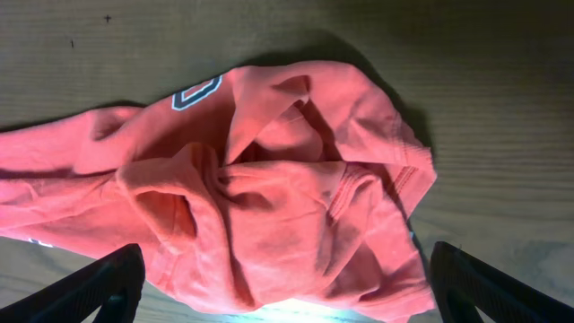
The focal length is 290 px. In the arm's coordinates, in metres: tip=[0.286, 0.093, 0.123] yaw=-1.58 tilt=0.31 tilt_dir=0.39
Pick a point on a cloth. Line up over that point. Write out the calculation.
Cloth: at (262, 178)
Spot straight below the gripper: (301, 197)
Offset right in the image ≈ -0.024 m
Offset up in the image ≈ 0.012 m
Image right, in the arm's axes = (cos(yaw), sin(yaw)) = (cos(-1.58), sin(-1.58)) = (-0.009, -1.000)
Image up, in the arm's axes = (-sin(yaw), cos(yaw)) = (1.000, -0.009)
Move = offset right × image right + offset up × image up = -0.024 × (-0.009, -1.000) + 0.012 × (1.000, -0.009) = (0.012, 0.024) m
Goal = tip + move = (0.286, 0.093) + (0.012, 0.024) = (0.298, 0.117) m
Distance to move = √(0.012² + 0.024²) = 0.027 m
Lined up before moving (within 0.02 m)? 0.027 ≥ 0.02, so no
